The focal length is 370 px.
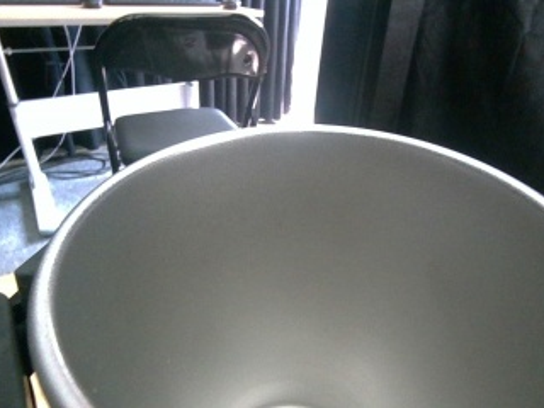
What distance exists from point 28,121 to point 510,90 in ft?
5.61

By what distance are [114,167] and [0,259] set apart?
63.2cm

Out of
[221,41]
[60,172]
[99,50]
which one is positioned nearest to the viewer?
[99,50]

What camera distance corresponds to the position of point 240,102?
225.3 centimetres

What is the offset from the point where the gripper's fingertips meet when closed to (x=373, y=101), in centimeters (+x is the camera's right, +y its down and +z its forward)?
(36.8, -38.9, 126.6)

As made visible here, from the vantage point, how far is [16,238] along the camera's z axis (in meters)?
1.33

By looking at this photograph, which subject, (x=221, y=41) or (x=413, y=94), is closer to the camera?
(x=221, y=41)

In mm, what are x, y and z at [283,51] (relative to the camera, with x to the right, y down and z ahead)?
(63, -892, 2162)

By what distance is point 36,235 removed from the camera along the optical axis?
135.0cm

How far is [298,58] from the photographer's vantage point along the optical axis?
2.21 meters

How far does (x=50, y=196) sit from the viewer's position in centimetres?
152.9

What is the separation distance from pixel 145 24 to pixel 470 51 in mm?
966

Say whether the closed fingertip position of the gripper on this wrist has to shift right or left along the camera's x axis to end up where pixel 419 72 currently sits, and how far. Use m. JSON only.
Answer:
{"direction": "right", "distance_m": 0.518}

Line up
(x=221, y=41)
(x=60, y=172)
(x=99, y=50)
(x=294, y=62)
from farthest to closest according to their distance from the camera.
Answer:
(x=294, y=62), (x=60, y=172), (x=221, y=41), (x=99, y=50)

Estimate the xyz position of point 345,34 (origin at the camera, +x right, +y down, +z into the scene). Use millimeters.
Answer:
(254, -583, 1276)

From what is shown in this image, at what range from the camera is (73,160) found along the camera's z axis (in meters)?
1.85

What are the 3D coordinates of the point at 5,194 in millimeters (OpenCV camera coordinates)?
(-1170, -41, 1574)

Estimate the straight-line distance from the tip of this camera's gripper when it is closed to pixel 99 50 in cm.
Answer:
86.3

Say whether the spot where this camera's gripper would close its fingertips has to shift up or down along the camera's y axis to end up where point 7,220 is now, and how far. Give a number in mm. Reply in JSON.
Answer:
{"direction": "down", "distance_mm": 56}

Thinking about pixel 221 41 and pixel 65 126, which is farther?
pixel 65 126

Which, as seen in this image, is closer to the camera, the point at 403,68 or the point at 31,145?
the point at 403,68

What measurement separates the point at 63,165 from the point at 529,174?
76.37 inches

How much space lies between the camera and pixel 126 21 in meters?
0.79

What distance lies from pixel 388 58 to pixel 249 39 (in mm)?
629

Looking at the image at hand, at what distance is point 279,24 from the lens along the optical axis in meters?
2.07

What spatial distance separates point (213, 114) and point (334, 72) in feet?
1.53

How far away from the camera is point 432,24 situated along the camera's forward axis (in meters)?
1.23
